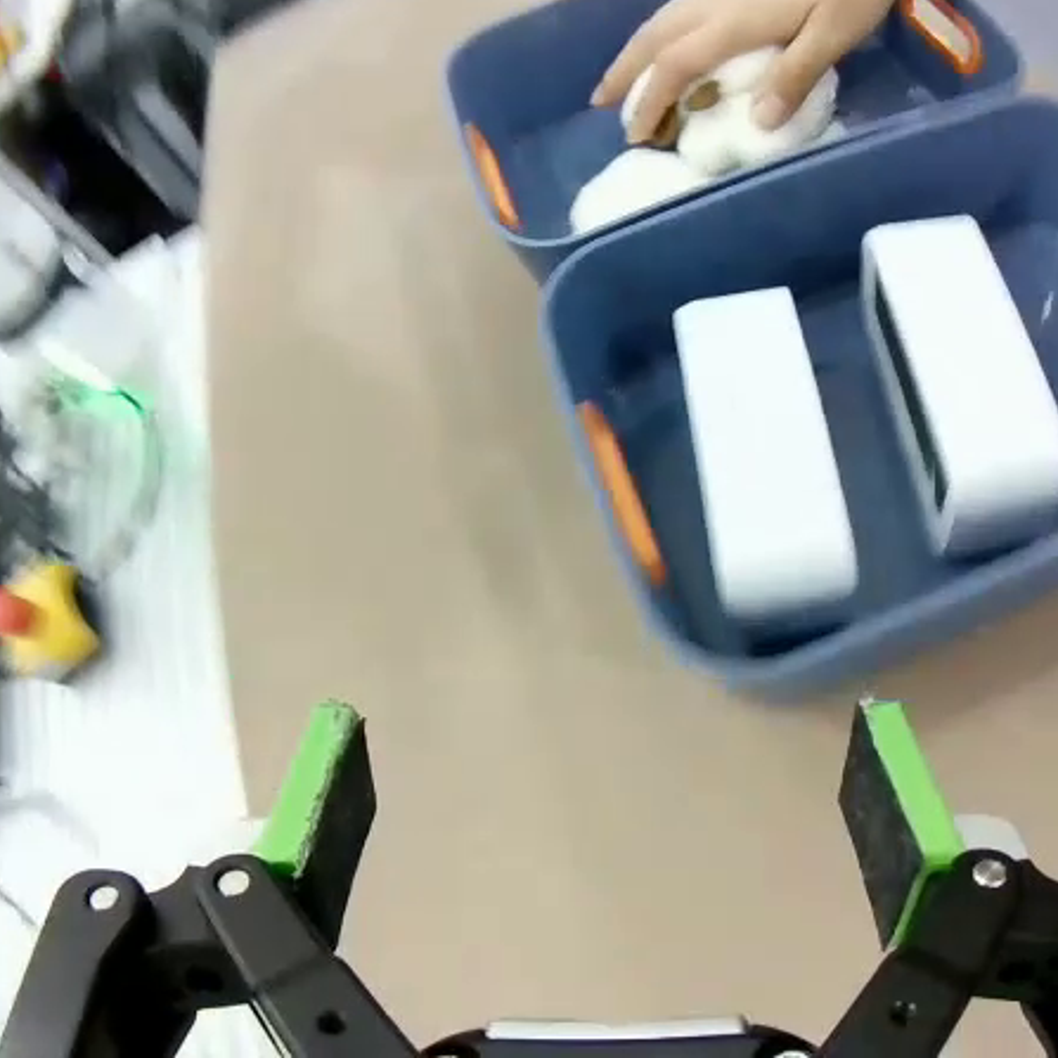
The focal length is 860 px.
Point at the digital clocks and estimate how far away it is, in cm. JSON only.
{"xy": [763, 462], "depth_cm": 30.0}
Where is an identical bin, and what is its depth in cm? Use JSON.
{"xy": [531, 65], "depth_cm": 47.1}
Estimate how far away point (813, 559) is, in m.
0.285
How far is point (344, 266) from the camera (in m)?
0.540
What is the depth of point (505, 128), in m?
0.494
